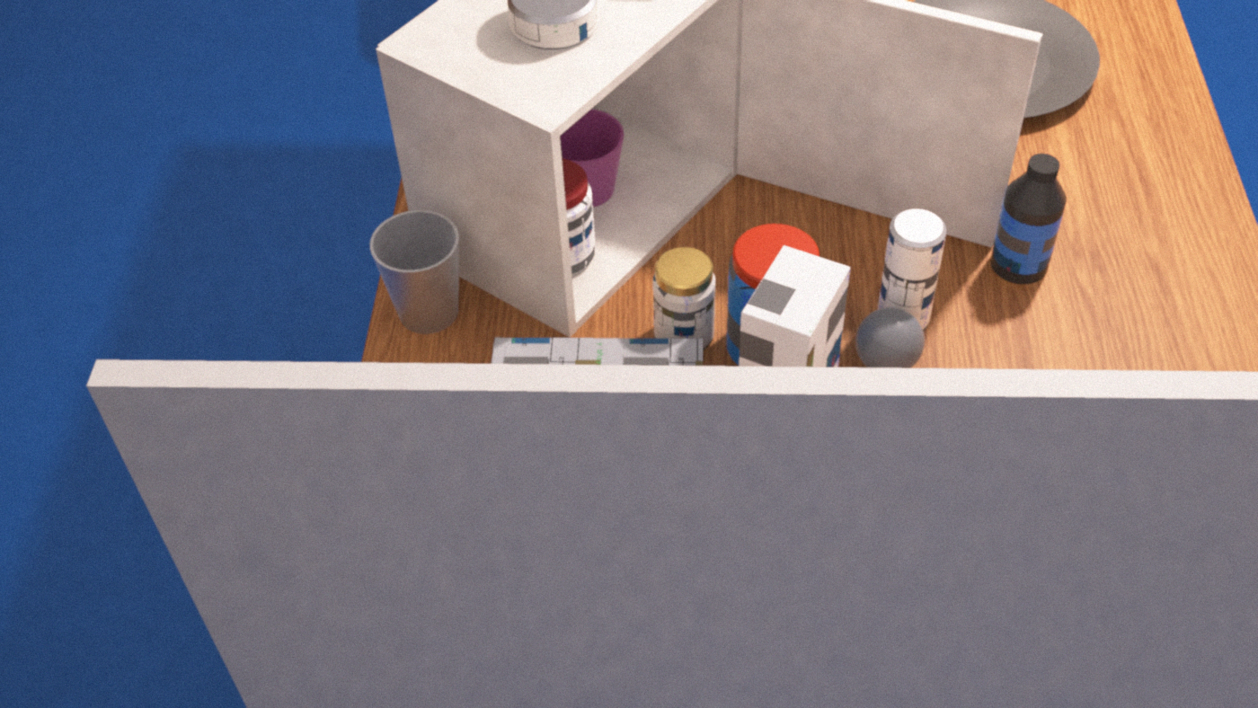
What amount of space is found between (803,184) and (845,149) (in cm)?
7.8

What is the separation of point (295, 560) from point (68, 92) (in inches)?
103.65

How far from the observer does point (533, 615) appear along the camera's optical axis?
98.9cm

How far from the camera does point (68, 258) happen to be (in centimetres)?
288.5

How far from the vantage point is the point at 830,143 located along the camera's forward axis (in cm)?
150.5

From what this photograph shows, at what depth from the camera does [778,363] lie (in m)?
1.23

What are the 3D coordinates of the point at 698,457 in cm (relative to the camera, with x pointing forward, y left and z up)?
(84.4, -4.1, -6.2)

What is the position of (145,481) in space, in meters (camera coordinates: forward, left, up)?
(0.885, 0.302, -0.079)

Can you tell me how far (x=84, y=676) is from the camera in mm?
2256

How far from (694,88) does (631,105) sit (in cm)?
10.9

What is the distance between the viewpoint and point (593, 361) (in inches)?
53.76

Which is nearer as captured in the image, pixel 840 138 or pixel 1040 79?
pixel 840 138

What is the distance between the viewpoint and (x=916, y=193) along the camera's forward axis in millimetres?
1502

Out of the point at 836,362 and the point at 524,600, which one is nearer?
the point at 524,600

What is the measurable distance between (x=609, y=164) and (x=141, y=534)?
1.33 m

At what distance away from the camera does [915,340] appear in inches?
53.46

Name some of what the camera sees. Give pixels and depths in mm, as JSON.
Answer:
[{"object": "can", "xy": [913, 263], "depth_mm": 1348}, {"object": "bottle", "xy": [1029, 223], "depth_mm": 1412}]

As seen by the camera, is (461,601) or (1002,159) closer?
(461,601)
